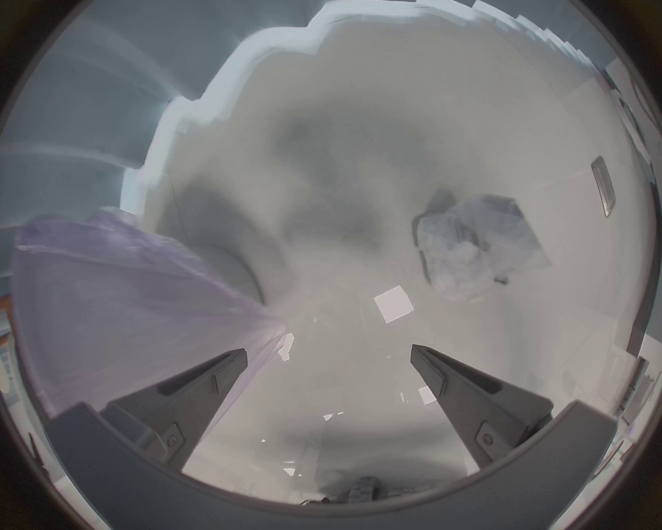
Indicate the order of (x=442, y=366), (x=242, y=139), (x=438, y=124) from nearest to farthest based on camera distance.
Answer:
(x=442, y=366), (x=438, y=124), (x=242, y=139)

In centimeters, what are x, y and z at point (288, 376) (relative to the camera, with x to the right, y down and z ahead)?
(-6.6, 17.6, 25.1)

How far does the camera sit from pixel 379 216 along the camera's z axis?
199 mm

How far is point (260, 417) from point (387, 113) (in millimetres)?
559

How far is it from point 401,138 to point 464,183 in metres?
0.10

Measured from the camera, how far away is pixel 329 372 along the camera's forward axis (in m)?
0.24

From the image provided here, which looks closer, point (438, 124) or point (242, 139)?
point (438, 124)

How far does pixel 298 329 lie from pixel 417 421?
256mm

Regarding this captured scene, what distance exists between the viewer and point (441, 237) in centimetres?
15.8

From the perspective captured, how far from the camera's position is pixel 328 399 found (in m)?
0.24

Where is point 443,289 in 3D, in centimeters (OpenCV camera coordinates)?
(12.2, 2.6, 17.0)

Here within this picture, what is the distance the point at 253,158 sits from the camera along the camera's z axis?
0.723ft

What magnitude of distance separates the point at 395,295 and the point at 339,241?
0.09 m

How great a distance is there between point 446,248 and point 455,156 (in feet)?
0.41

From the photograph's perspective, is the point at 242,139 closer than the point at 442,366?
No

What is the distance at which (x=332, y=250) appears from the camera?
0.703 ft

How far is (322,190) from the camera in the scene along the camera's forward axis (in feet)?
0.68

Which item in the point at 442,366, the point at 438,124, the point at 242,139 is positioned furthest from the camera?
the point at 242,139

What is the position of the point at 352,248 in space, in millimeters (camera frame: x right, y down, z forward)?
(28, -20, 210)

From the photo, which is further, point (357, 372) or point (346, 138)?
point (357, 372)

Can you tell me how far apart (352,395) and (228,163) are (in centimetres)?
40.3

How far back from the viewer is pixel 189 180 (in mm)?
248

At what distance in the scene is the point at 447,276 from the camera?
6.33 inches
